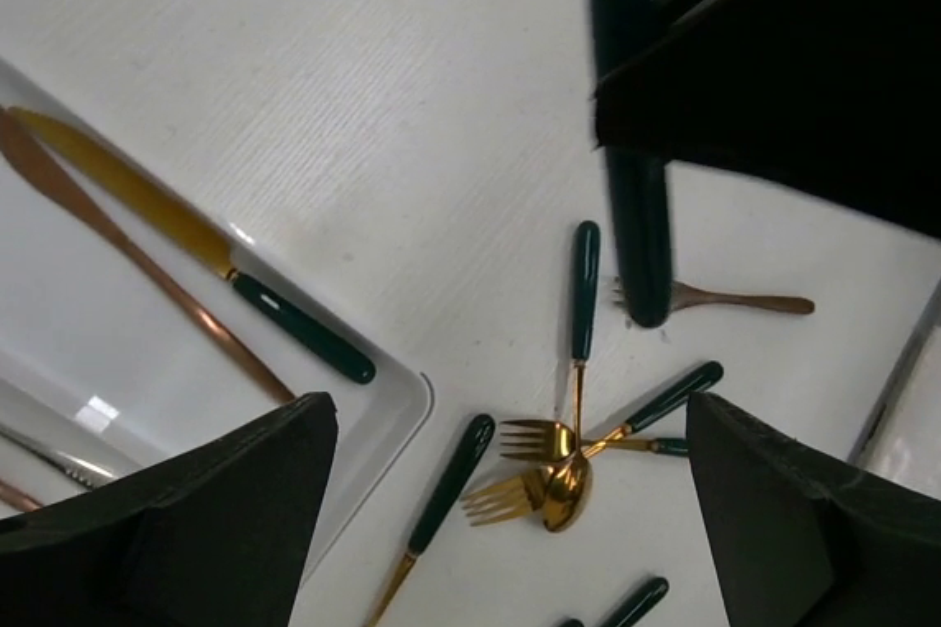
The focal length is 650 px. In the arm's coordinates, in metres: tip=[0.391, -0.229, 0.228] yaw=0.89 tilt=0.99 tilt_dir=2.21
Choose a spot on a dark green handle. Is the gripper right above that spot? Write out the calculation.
Dark green handle: at (305, 328)
Spot straight below the gripper: (380, 388)
Offset right in the picture ≈ -0.039 m
Offset up in the picture ≈ 0.030 m
Picture right, in the arm's axes = (cos(yaw), sin(yaw)) = (cos(0.89), sin(0.89)) = (0.629, 0.777)
Picture up, in the arm's axes = (-sin(yaw), cos(yaw)) = (-0.777, 0.629)
Move = offset right × picture right + offset up × picture up = -0.039 × (0.629, 0.777) + 0.030 × (-0.777, 0.629) = (-0.048, -0.011) m
Target = tip + move = (0.391, -0.229) + (-0.048, -0.011) = (0.343, -0.240) m
Distance to move = √((-0.048)² + (-0.011)²) = 0.049 m
Lined up (within 0.02 m)? 0.049 ≥ 0.02, so no
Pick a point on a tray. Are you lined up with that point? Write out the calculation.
Tray: at (107, 369)
Spot straight below the gripper: (380, 388)
Offset right in the picture ≈ -0.125 m
Offset up in the picture ≈ 0.010 m
Picture right, in the arm's axes = (cos(yaw), sin(yaw)) = (cos(0.89), sin(0.89)) = (0.629, 0.777)
Picture up, in the arm's axes = (-sin(yaw), cos(yaw)) = (-0.777, 0.629)
Move = offset right × picture right + offset up × picture up = -0.125 × (0.629, 0.777) + 0.010 × (-0.777, 0.629) = (-0.086, -0.091) m
Target = tip + move = (0.391, -0.229) + (-0.086, -0.091) = (0.305, -0.320) m
Distance to move = √((-0.086)² + (-0.091)²) = 0.125 m
Lined up (within 0.02 m)? 0.125 ≥ 0.02, so no
